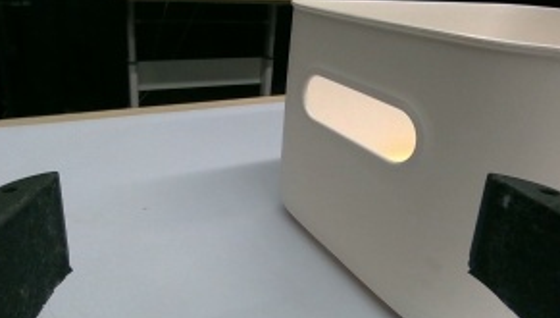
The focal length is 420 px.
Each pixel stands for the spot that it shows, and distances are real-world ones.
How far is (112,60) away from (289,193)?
188.1cm

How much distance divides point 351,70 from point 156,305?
164mm

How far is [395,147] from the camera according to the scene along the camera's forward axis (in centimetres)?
38.8

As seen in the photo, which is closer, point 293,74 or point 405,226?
point 405,226

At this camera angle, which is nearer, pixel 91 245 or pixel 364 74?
pixel 364 74

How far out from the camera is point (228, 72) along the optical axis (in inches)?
83.79

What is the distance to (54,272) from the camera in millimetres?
81

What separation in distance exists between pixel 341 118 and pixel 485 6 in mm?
160

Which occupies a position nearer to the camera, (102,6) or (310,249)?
(310,249)

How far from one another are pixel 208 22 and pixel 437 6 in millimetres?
2029

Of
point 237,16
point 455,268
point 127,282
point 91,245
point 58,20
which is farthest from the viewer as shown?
point 237,16

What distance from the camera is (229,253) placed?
0.272 metres

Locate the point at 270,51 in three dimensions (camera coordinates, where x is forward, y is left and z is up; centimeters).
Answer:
(227.4, 5.7, 58.4)

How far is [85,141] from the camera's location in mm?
407

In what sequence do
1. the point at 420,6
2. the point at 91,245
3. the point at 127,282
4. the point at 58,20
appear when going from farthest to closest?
the point at 58,20
the point at 420,6
the point at 91,245
the point at 127,282

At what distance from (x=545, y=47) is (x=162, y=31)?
216.7cm

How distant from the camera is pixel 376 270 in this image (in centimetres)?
23.7

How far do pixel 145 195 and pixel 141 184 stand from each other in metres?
0.020

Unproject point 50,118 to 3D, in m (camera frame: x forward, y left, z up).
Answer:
(0.456, 0.265, 0.047)

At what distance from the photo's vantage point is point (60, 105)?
182.7cm

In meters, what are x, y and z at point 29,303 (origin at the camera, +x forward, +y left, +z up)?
(0.071, 0.046, -0.026)

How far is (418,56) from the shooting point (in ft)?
0.611

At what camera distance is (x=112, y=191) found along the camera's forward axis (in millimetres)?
326
